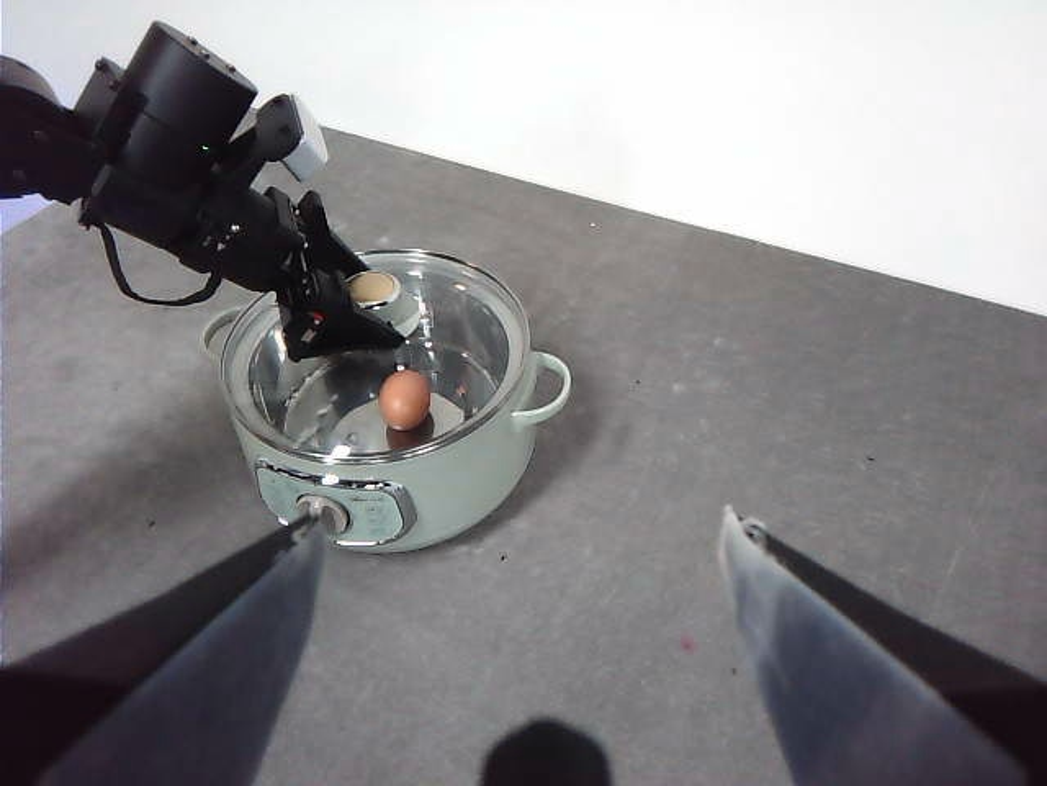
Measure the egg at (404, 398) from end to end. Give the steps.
Physical size: about 4.9 cm
Endpoints: (404, 370), (404, 429)
Apparent size = 429 - 370 = 59 px
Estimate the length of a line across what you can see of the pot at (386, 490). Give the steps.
Physical size: about 22.5 cm
Endpoints: (249, 463), (528, 343)
Apparent size = sqrt((528 - 249)^2 + (463 - 343)^2) = 304 px
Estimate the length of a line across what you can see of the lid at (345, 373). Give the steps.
Physical size: about 23.0 cm
Endpoints: (239, 419), (517, 301)
Apparent size = sqrt((517 - 239)^2 + (419 - 301)^2) = 302 px
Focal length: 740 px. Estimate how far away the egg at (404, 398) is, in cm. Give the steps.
Depth = focal length * physical size / apparent size = 740 * 4.9 / 59 = 61.5 cm
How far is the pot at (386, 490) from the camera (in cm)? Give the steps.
Depth = focal length * physical size / apparent size = 740 * 22.5 / 304 = 54.8 cm
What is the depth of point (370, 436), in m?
0.65
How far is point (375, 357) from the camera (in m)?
0.66
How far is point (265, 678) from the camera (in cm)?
10.3
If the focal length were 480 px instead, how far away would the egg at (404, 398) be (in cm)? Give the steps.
Depth = focal length * physical size / apparent size = 480 * 4.9 / 59 = 39.9 cm
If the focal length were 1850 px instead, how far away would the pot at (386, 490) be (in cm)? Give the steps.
Depth = focal length * physical size / apparent size = 1850 * 22.5 / 304 = 136.9 cm
